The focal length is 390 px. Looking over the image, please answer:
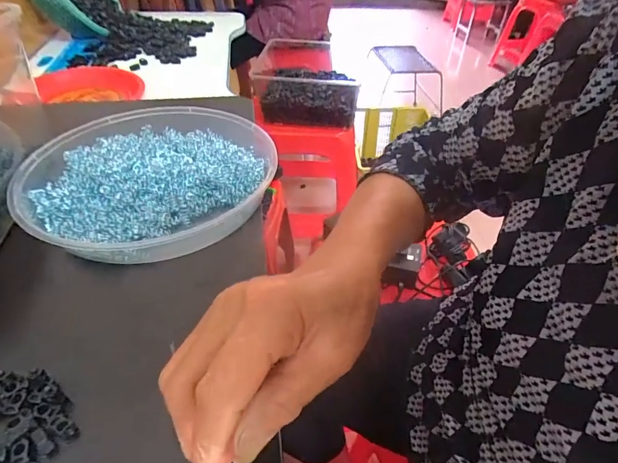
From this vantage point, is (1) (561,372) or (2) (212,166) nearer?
(1) (561,372)

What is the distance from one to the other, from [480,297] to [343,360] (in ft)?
0.458

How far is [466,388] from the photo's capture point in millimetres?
287

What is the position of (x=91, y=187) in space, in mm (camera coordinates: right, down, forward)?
(-204, -41, 386)

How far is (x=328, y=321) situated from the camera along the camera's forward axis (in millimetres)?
176

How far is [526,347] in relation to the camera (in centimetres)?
22.5

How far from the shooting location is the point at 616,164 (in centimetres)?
18.5

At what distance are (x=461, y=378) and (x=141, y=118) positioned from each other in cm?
44.0

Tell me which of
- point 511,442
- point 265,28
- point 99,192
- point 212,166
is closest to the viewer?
point 511,442

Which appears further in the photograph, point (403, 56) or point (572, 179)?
point (403, 56)

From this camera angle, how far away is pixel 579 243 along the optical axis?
20.3cm

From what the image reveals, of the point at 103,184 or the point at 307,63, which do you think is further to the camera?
the point at 307,63

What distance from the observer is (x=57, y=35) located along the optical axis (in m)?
1.108

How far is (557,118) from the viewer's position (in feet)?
0.720

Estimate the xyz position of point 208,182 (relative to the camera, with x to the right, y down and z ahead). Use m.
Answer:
(-0.101, -0.050, 0.405)

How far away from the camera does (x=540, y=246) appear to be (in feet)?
0.755

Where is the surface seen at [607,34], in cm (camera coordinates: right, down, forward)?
(15.5, -10.2, 19.0)

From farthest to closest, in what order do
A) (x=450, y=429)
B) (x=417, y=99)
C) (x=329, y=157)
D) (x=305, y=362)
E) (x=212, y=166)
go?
(x=417, y=99), (x=329, y=157), (x=212, y=166), (x=450, y=429), (x=305, y=362)

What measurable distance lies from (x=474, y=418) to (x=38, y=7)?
129.4 cm

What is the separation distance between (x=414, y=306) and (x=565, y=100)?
0.337 m

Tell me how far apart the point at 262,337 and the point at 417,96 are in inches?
83.55

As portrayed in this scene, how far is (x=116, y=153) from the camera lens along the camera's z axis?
0.405 m

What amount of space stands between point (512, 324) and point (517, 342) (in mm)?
12
